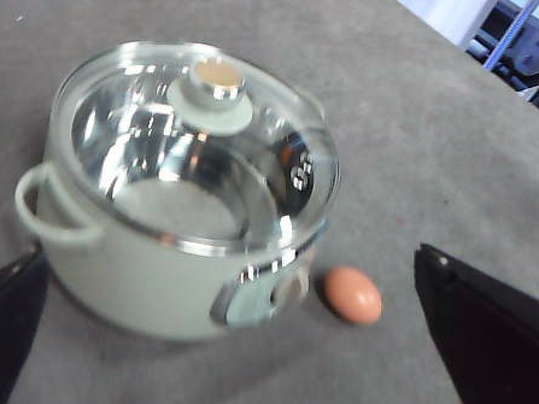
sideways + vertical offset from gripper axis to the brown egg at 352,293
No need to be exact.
Right: 4in, down: 9in.
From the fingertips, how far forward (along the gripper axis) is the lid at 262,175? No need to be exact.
15in.
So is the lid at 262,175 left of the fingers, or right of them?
Right.
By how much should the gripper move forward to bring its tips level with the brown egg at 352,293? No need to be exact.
12in.
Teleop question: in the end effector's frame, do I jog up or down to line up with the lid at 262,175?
Down.
